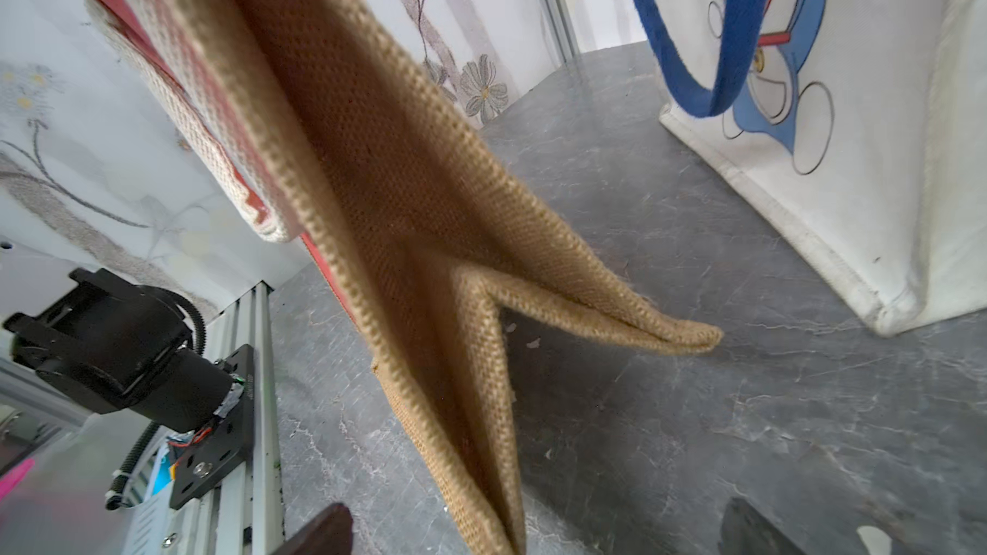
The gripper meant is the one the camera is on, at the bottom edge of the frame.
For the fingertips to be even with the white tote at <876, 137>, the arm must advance 5 inches.
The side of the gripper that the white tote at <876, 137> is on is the right.
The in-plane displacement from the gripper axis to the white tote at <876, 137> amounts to 6 inches right and 3 inches up.
